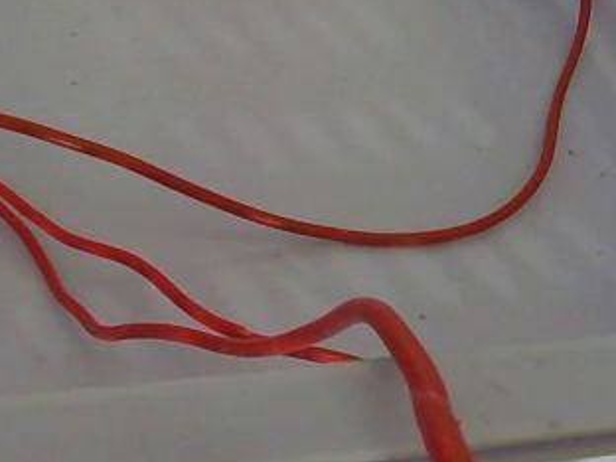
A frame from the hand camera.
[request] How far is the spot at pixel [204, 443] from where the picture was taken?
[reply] Maybe 2.8 in.
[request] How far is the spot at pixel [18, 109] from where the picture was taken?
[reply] Maybe 8.3 in.
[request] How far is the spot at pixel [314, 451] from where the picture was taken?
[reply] Maybe 2.9 in.
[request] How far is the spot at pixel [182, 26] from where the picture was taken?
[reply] Maybe 9.5 in.
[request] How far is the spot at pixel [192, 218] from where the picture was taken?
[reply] Maybe 7.6 in.
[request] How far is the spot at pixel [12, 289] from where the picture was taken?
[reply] Maybe 6.8 in.
